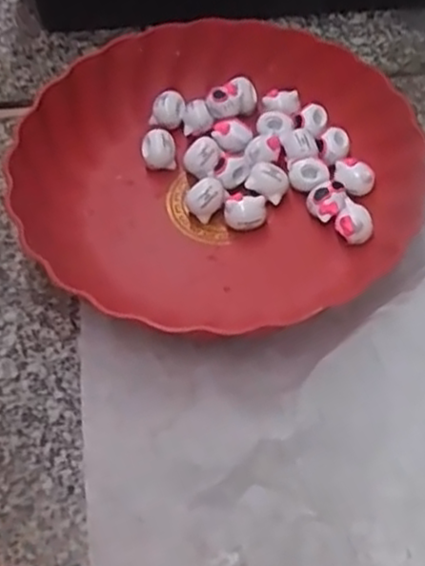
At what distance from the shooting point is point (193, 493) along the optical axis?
35.6cm

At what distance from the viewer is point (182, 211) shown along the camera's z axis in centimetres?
46.4

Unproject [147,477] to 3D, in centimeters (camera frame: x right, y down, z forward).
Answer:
(-3.3, 9.8, 36.0)

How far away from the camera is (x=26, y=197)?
16.97 inches

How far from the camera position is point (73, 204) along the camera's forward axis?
0.466 meters

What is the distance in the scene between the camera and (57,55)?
22.08 inches

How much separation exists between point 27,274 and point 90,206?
6.1 cm

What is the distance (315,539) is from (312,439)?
0.049 metres

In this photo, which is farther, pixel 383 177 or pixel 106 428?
pixel 383 177

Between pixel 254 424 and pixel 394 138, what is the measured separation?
0.694 ft

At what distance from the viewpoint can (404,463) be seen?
0.360 meters

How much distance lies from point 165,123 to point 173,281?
0.415ft

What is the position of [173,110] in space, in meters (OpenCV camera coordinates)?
(-0.026, -0.119, 0.496)

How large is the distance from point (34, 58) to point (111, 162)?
0.125m

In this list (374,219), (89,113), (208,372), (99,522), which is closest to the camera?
(99,522)

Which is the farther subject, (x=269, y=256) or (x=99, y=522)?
(x=269, y=256)

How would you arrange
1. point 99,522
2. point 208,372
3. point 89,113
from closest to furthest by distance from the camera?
point 99,522
point 208,372
point 89,113

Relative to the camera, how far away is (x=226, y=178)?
18.10 inches

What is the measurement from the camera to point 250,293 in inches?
16.86

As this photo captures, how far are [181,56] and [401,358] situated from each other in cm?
27.0

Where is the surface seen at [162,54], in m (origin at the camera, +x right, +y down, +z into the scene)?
(-0.035, -0.161, 0.505)

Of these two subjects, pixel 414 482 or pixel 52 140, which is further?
pixel 52 140

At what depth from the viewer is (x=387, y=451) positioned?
363mm
